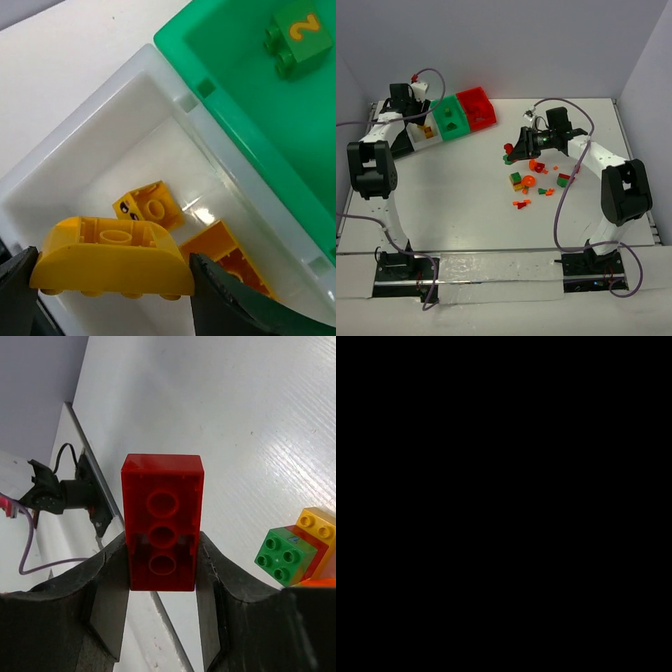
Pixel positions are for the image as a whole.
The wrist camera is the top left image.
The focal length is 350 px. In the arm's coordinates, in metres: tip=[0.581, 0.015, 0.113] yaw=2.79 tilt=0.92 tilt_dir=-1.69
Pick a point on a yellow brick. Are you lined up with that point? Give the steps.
Yellow brick: pixel (113, 254)
Spot straight below the gripper: (115, 257)
Offset right in the image ≈ 0.010 m
Offset up in the image ≈ 0.005 m
Image right, in the arm's axes = (cos(yaw), sin(yaw)) = (cos(2.79), sin(2.79)) = (-0.939, 0.344)
Image up, in the arm's axes = (-sin(yaw), cos(yaw)) = (-0.344, -0.939)
Move = offset right · image right + offset up · image up = 0.010 · (-0.939, 0.344) + 0.005 · (-0.344, -0.939) = (-0.011, -0.001) m
New position = tip + move = (0.581, 0.015) + (-0.011, -0.001) = (0.570, 0.014) m
Distance to move = √((-0.011)² + (-0.001)²) = 0.011 m
Lined up (within 0.02 m)? 0.011 < 0.02, so yes
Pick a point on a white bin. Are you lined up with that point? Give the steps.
White bin: pixel (78, 142)
Spot straight below the gripper: (115, 257)
Offset right in the image ≈ -0.031 m
Offset up in the image ≈ 0.056 m
Image right, in the arm's axes = (cos(yaw), sin(yaw)) = (cos(2.79), sin(2.79)) = (-0.939, 0.344)
Image up, in the arm's axes = (-sin(yaw), cos(yaw)) = (-0.344, -0.939)
Move = offset right · image right + offset up · image up = -0.031 · (-0.939, 0.344) + 0.056 · (-0.344, -0.939) = (0.010, -0.063) m
New position = tip + move = (0.581, 0.015) + (0.010, -0.063) = (0.591, -0.048) m
Distance to move = √(0.010² + (-0.063)²) = 0.064 m
Lined up (within 0.02 m)? 0.064 ≥ 0.02, so no
